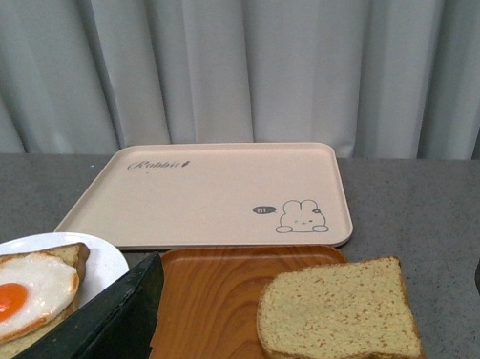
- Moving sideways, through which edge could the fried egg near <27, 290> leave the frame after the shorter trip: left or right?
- Left.
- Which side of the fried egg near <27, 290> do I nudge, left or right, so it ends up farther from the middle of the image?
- Right.
